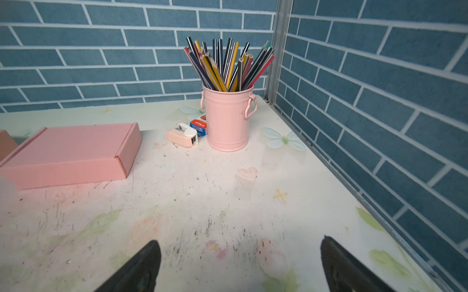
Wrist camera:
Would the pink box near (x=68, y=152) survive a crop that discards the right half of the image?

Yes

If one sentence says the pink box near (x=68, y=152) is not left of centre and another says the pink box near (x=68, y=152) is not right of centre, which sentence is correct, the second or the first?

The second

